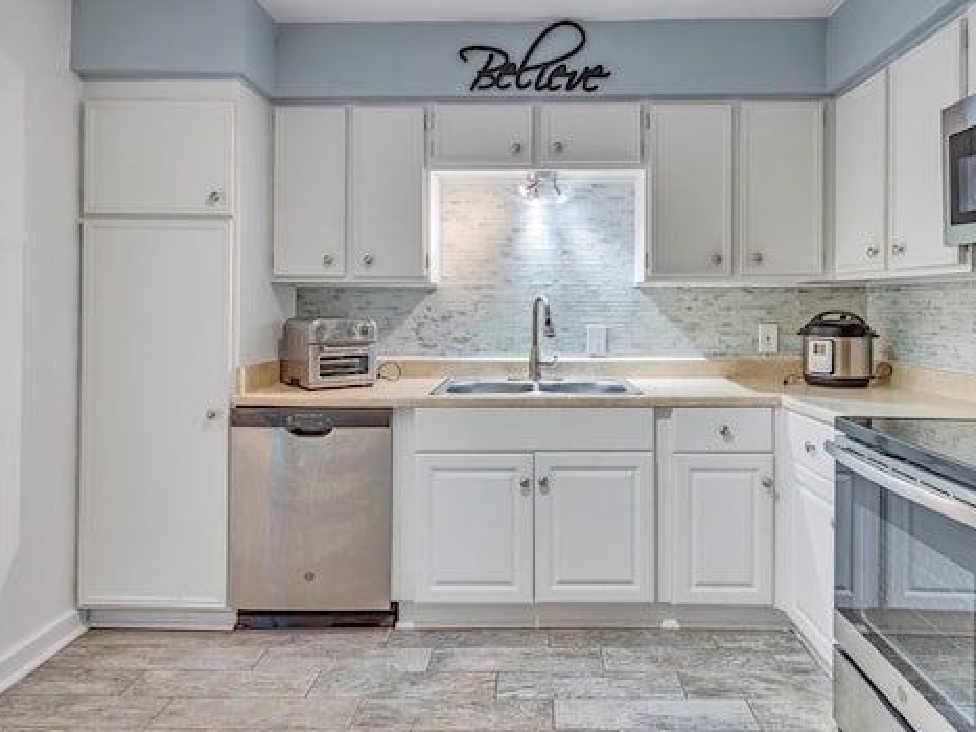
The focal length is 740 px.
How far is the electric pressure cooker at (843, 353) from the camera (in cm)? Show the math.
Edges: (798, 336), (879, 336)
Real size ~ 30.8 cm
Size in pixels = 879 - 798 = 81 px
Distance = focal length * real size / size in pixels = 740 * 30.8 / 81 = 281.4 cm
